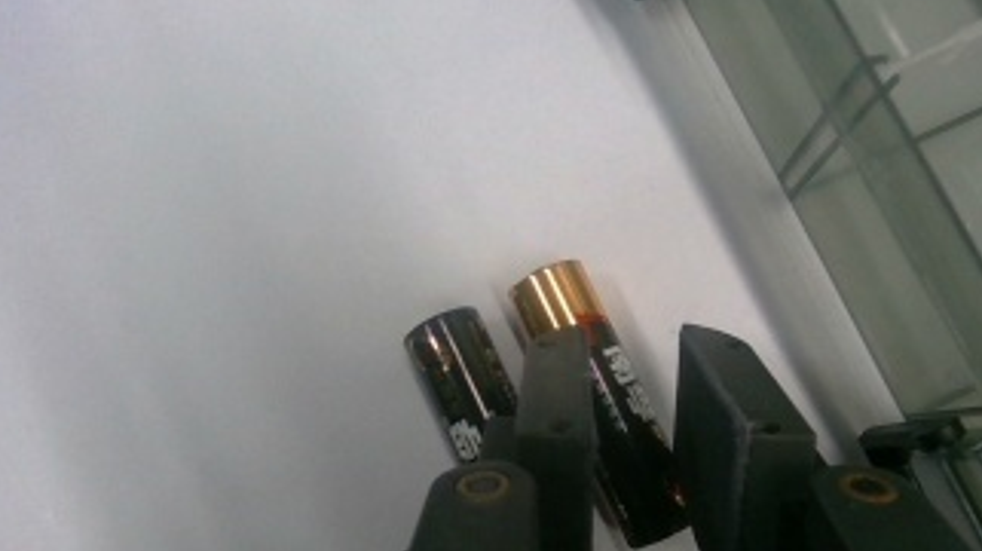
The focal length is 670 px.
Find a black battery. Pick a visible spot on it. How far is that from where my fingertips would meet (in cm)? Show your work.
Where the fingertips would meet: pixel (623, 393), depth ~ 11.2 cm
Black battery: pixel (463, 381), depth ~ 11.0 cm
Forward = object depth - fingertip depth = 11.0 - 11.2 = -0.2 cm
Right of the fingertips ~ -2.7 cm
Down from the fingertips ~ -0.2 cm
Straight-line distance = sqrt(forward**2 + right**2 + down**2) = sqrt((-0.2)**2 + (-2.7)**2 + (-0.2)**2) = 2.7 cm
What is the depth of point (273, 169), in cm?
13.0
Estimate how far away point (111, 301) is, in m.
0.13
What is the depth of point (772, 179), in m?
0.13
